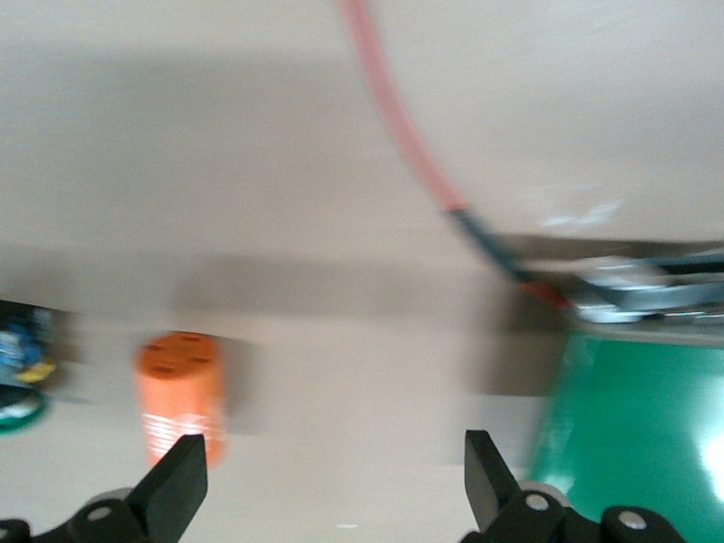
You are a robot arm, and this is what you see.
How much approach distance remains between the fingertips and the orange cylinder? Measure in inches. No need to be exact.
That'd be 3 in.
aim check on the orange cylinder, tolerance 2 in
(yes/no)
no
